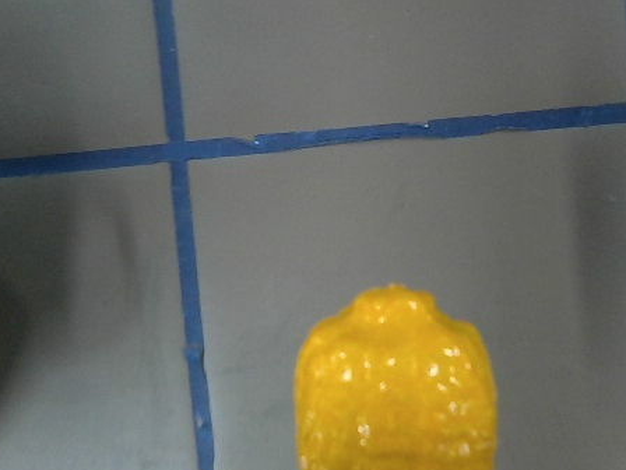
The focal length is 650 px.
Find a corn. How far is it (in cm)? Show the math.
Position in the image: (396, 393)
Edge pixels: (299, 455), (492, 455)
Size in the image = 492 - 299 = 193 px
Physical size ~ 4.1 cm
Distance = focal length * physical size / size in the image = 650 * 4.1 / 193 = 13.8 cm
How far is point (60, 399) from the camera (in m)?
0.392
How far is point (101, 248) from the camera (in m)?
0.381
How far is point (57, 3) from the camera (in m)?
0.368
